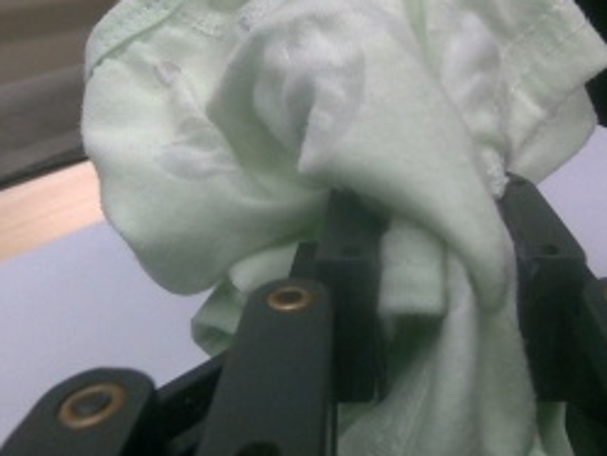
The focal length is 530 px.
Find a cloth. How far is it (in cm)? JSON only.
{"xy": [336, 52], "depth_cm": 8.7}
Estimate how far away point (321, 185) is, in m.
0.096
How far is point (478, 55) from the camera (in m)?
0.095
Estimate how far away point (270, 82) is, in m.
0.093
